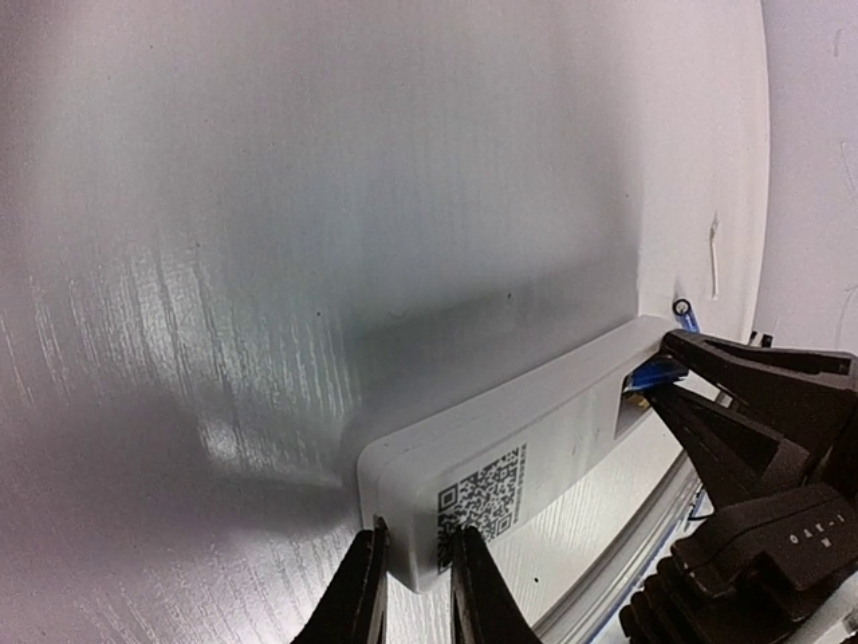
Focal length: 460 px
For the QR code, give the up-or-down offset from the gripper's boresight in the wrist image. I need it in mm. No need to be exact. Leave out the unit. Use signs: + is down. -8
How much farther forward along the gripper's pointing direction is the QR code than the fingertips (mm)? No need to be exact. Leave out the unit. 7
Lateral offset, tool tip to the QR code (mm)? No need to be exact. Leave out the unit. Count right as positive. +16
